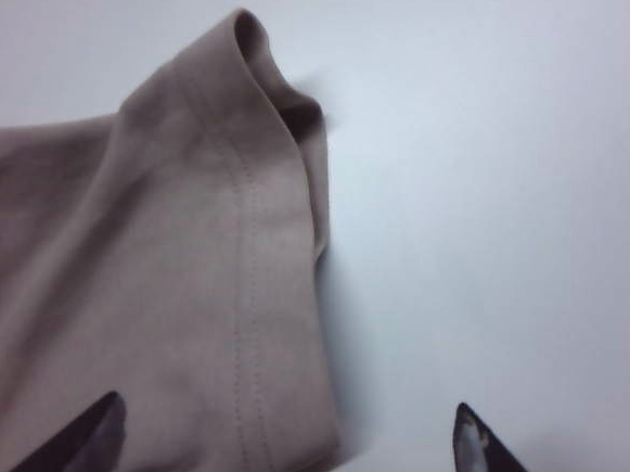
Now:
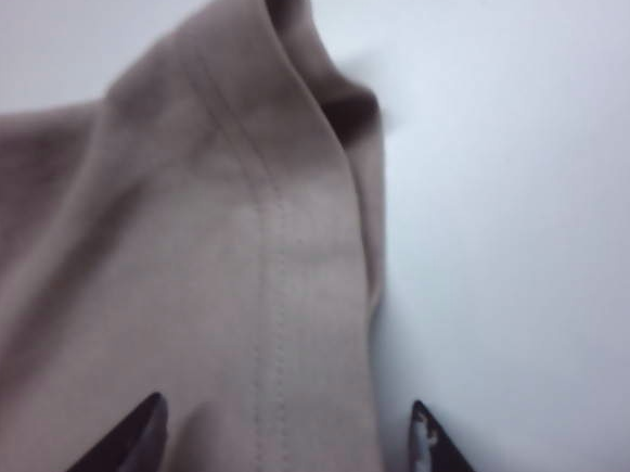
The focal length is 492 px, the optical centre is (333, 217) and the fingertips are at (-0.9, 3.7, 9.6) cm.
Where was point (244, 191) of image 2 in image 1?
[225, 177]
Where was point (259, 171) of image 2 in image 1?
[236, 161]
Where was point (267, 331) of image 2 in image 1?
[243, 274]
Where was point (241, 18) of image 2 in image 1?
[219, 50]
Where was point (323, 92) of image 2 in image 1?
[280, 102]
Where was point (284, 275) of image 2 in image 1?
[255, 235]
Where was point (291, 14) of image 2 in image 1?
[255, 47]
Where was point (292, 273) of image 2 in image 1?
[261, 234]
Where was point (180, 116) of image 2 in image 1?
[177, 122]
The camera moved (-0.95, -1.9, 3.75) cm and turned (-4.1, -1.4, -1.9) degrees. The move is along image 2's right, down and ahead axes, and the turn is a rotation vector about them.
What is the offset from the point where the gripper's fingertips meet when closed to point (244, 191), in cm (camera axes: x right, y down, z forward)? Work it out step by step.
Same point in image 1: (225, 177)
Lens distortion: small
Without the rotation = (225, 177) rotated by (4.1, 1.4, 1.9) degrees = (239, 138)
Parallax in y = 138 - 191 = -53 px
Pixels from centre = 138 - 217 = -79 px
Depth = (focal length * move down - pixels from centre * move ahead) / parallax = (492 * (-1.9) - (-79) * 3.75) / (-53) = (-934.8 - (-296.25)) / (-53) = -638.55 / (-53) = 12.0 cm
Right of the camera = (x - centre x) * depth / focal length = (244 - 333) * 12.0 / 492 = -2.2 cm
Down from the camera = (y - centre y) * depth / focal length = (191 - 217) * 12.0 / 492 = -0.6 cm
From the fingertips = (right, down, depth) - fingertips = (-2.2, -0.6, 12.0) - (-0.9, 3.7, 9.6) = (-1.3, -4.3, 2.4) cm
Is that point where the fingertips would close? no
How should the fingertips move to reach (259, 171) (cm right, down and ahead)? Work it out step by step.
Same point in image 1: (236, 161)
Lens distortion: small
Without the rotation = (236, 161) rotated by (4.1, 1.4, 1.9) degrees = (250, 122)
Parallax in y = 122 - 171 = -49 px
Pixels from centre = 122 - 217 = -95 px
Depth = (focal length * move down - pixels from centre * move ahead) / parallax = (492 * (-1.9) - (-95) * 3.75) / (-49) = (-934.8 - (-356.25)) / (-49) = -578.55 / (-49) = 11.8 cm
Right of the camera = (x - centre x) * depth / focal length = (259 - 333) * 11.8 / 492 = -1.8 cm
Down from the camera = (y - centre y) * depth / focal length = (171 - 217) * 11.8 / 492 = -1.1 cm
From the fingertips = (right, down, depth) - fingertips = (-1.8, -1.1, 11.8) - (-0.9, 3.7, 9.6) = (-0.9, -4.8, 2.2) cm
Is that point where the fingertips would close? no
